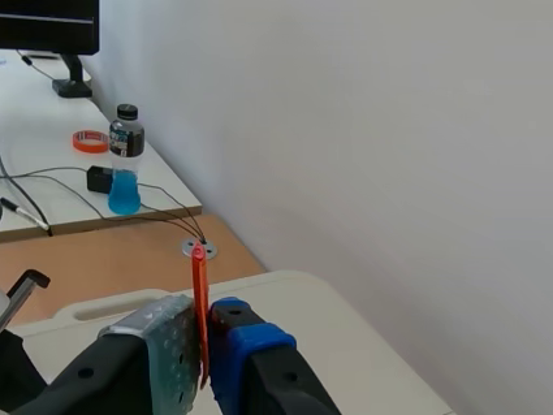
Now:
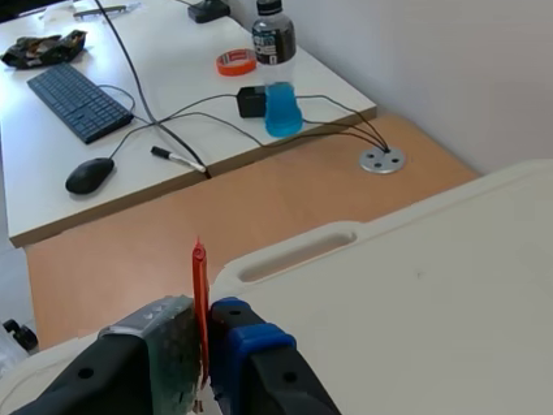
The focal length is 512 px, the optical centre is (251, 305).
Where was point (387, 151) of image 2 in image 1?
[203, 243]
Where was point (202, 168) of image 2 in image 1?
[45, 226]
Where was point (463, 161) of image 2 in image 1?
[258, 260]
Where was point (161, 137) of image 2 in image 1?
[11, 191]
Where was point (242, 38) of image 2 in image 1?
[99, 121]
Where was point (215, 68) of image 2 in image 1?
[70, 142]
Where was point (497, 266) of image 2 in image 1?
hidden
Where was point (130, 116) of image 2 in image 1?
out of view
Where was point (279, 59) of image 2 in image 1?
[128, 153]
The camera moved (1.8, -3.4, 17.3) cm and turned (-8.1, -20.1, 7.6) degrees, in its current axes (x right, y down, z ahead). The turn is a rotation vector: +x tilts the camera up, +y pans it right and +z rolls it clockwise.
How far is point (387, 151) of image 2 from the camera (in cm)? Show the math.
Match in image 1: (203, 243)
Lens distortion: small
Without the rotation = (203, 243) rotated by (8.1, 20.1, -7.6) degrees = (373, 159)
Shift in x = 373 − 387 = -14 px
Pixels from centre = 373 − 251 = 122 px
Depth = (focal length × move right − pixels from centre × move ahead) ÷ shift = (512 × 1.8 − 122 × 17.3) ÷ (-14) = (921.6 − 2110.6) ÷ (-14) = -1189 ÷ (-14) = 84.9 cm
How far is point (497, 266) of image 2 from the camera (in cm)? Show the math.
Match in image 1: hidden, so can't triangulate
Estimated depth ≈ 38.1 cm
